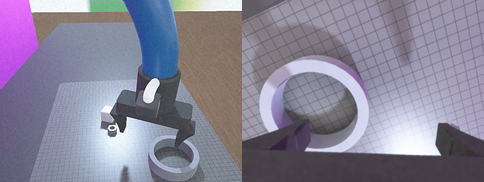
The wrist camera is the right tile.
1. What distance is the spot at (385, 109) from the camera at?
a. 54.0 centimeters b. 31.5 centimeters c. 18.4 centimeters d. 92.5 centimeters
c
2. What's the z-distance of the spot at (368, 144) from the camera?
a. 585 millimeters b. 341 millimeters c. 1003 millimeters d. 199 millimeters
d
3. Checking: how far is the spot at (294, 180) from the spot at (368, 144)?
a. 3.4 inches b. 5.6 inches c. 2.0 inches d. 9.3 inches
b
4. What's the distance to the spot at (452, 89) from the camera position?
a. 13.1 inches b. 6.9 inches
b
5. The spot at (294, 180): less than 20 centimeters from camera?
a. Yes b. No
a
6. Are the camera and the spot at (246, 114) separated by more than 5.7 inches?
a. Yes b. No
a
